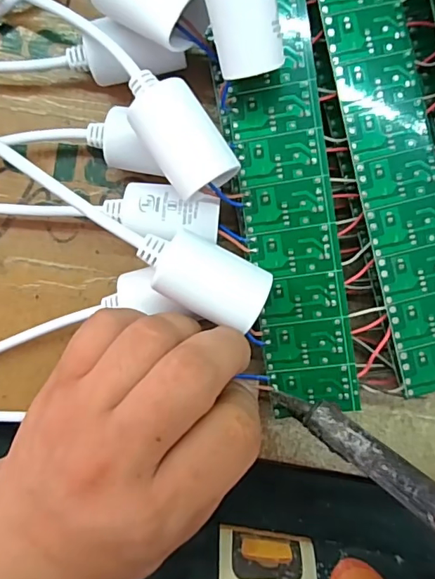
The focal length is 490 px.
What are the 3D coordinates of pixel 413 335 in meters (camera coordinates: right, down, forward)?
(0.083, 0.019, 0.210)

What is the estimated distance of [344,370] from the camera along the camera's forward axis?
8.42 inches

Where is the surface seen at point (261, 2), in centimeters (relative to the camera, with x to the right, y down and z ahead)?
(1.6, -10.5, 17.2)

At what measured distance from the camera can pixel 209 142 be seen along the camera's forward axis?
184mm

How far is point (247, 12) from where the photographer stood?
6.84 inches

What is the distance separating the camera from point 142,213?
212 millimetres

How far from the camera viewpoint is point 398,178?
20.5cm

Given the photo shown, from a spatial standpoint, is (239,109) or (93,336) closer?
(93,336)

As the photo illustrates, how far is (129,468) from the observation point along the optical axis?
16.1cm

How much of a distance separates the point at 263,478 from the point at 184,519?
0.12m

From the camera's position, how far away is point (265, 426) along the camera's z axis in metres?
0.25

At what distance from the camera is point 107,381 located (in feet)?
0.57

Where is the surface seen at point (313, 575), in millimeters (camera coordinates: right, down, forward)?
(41, 121, 216)

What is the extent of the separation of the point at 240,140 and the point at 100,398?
12.1 centimetres

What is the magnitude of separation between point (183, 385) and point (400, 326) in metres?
0.10

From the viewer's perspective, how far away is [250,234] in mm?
214

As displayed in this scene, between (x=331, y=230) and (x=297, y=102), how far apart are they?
0.06m

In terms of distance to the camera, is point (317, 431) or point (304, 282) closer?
point (317, 431)

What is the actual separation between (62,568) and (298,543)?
105 mm

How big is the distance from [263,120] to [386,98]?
52mm
